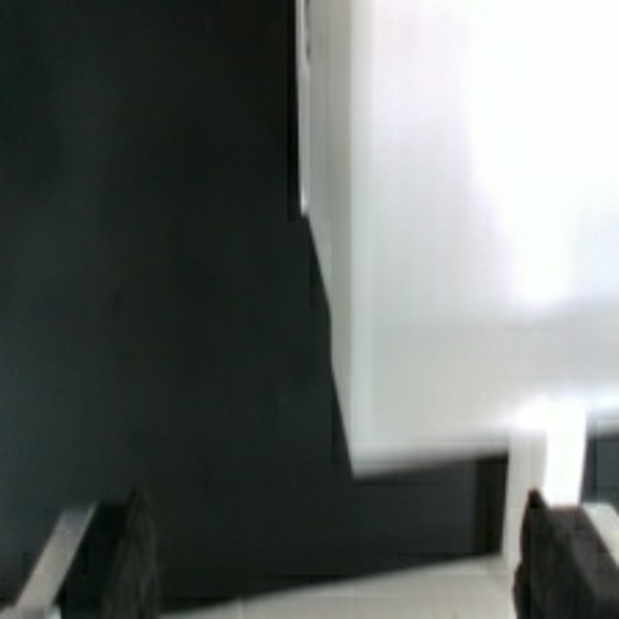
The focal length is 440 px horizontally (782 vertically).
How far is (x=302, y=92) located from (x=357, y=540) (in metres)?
0.139

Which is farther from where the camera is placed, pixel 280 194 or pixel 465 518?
pixel 465 518

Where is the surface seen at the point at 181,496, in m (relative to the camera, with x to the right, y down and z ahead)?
(-0.068, 0.055, 0.224)

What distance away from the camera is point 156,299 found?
20.3 centimetres

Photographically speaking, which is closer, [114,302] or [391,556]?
[114,302]

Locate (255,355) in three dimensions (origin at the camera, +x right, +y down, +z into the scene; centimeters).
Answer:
(-2.9, 1.4, 21.4)

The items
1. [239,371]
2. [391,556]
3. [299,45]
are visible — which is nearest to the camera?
[299,45]

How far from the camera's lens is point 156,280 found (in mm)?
201

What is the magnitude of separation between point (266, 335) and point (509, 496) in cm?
14.7

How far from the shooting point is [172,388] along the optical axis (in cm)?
21.2

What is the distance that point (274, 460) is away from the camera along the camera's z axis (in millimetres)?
226

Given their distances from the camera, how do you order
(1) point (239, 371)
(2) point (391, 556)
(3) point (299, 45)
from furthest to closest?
(2) point (391, 556) → (1) point (239, 371) → (3) point (299, 45)

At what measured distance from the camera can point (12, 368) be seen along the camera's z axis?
202 mm

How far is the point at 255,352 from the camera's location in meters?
0.214

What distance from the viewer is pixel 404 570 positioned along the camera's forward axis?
0.820ft

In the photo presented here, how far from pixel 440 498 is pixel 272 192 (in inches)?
5.28

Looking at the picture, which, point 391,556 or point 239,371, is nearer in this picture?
point 239,371

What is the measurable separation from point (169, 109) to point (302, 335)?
8.4 centimetres

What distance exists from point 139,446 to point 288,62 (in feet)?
0.416

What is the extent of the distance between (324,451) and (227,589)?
6.9 centimetres

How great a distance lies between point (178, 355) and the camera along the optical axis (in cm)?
21.0

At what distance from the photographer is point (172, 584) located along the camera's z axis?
0.234 meters

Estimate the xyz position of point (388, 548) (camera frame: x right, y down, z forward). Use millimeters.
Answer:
(42, 77, 246)
